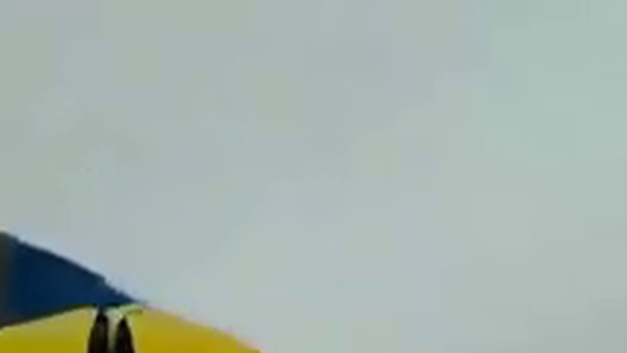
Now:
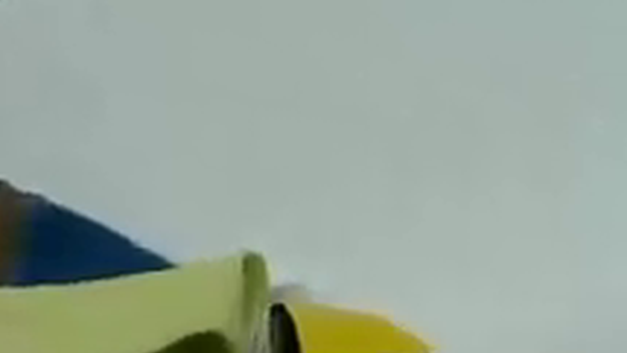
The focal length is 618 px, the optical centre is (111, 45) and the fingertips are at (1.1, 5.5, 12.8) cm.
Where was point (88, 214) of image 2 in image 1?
[57, 250]
